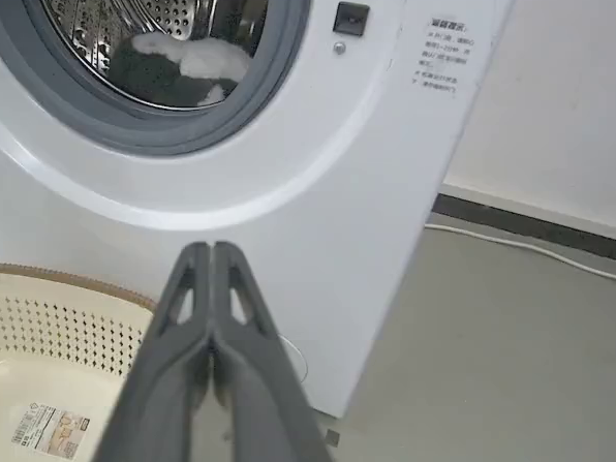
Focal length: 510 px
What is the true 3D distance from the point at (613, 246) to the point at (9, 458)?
Around 101.8 cm.
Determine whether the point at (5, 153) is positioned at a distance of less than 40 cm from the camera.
No.
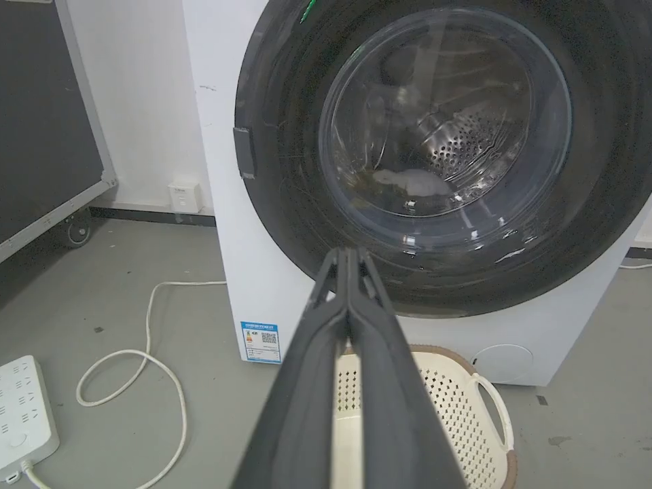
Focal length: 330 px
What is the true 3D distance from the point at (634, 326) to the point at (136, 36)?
Around 151.3 cm.
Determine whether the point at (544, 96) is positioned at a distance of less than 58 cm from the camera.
Yes.
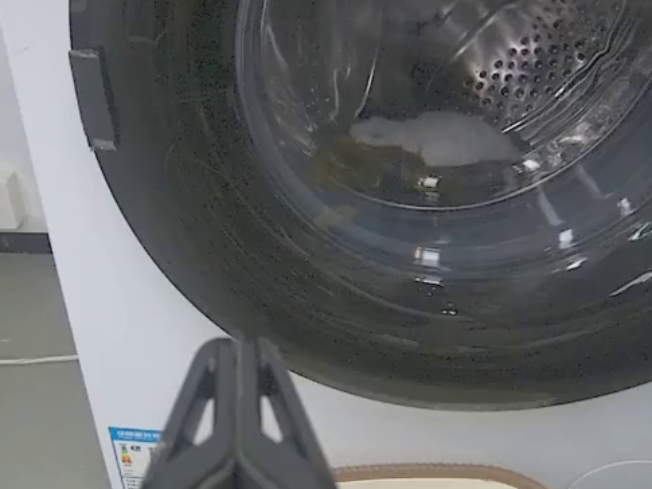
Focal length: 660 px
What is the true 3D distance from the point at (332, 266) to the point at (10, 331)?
Around 69.5 cm.
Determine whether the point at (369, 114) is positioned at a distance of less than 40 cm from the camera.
No.
